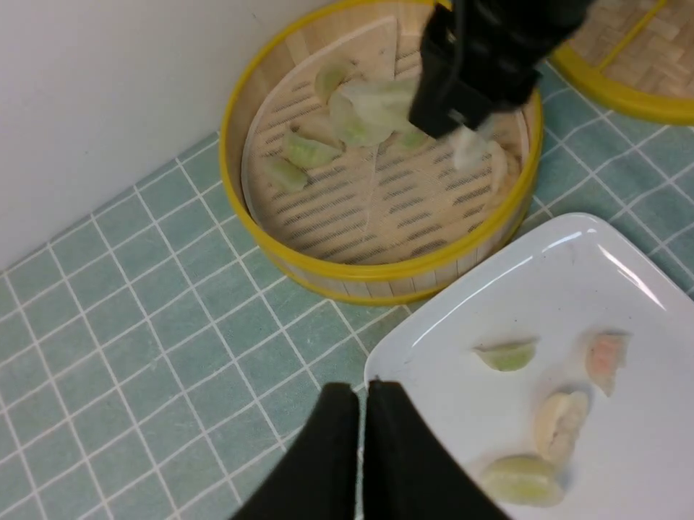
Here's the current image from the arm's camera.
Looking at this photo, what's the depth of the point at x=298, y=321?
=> 0.536 metres from the camera.
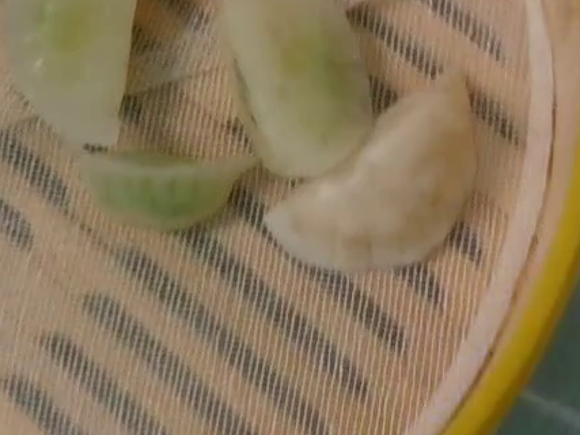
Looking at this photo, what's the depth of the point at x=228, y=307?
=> 0.297 metres from the camera.
